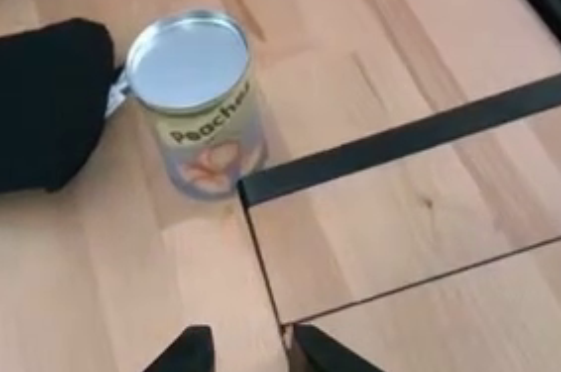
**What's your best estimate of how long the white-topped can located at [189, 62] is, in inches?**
4.3

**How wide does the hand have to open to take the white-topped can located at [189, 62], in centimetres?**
6.1

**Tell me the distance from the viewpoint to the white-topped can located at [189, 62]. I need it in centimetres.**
34.5

